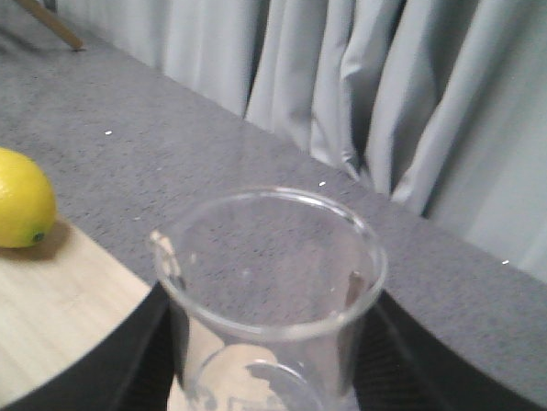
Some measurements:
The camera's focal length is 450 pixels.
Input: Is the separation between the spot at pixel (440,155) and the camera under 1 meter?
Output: yep
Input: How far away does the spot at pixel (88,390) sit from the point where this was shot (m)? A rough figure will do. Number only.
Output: 0.07
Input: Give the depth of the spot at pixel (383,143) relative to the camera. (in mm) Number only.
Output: 524
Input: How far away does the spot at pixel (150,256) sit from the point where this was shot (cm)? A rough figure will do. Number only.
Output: 39
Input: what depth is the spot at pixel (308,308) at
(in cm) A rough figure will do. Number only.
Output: 12
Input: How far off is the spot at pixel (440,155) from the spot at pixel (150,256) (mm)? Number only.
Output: 324
